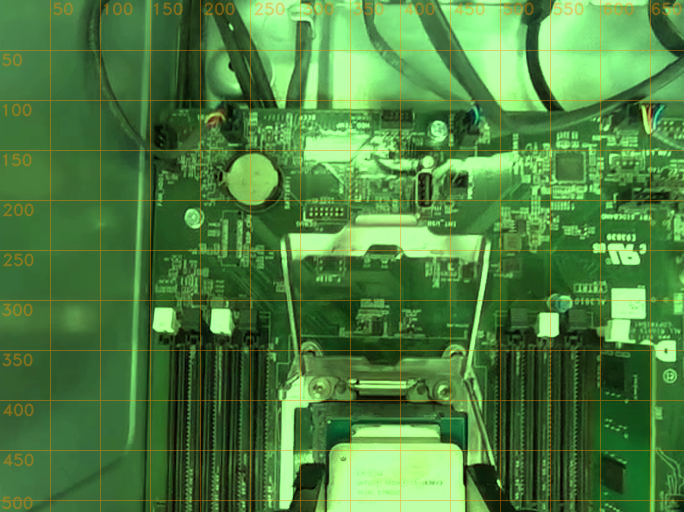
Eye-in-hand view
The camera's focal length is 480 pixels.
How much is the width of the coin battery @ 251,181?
2.4 centimetres.
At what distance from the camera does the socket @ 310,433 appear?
18.1 centimetres.
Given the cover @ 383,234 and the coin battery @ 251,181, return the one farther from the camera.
The coin battery.
